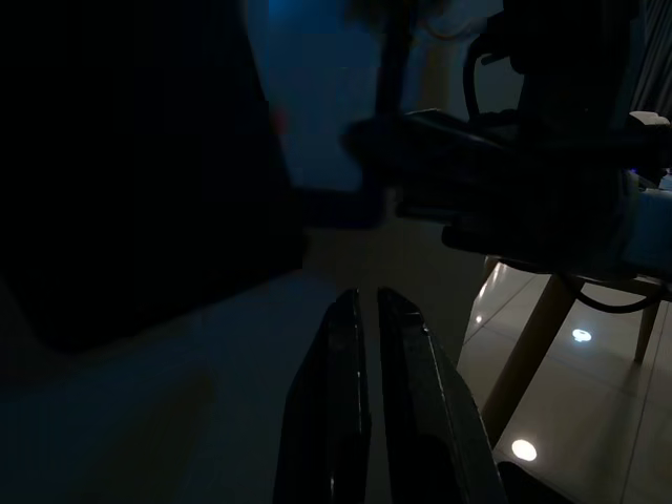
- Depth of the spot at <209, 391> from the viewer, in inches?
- Close to 6.9 inches.
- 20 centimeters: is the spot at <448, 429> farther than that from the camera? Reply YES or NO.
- NO.
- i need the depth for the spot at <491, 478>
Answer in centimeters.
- Close to 6.2 centimeters.
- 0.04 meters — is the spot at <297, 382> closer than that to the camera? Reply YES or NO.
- NO.
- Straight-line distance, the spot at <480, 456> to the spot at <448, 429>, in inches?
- It comes to 0.2 inches.
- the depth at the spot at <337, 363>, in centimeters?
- That's 8.0 centimeters.
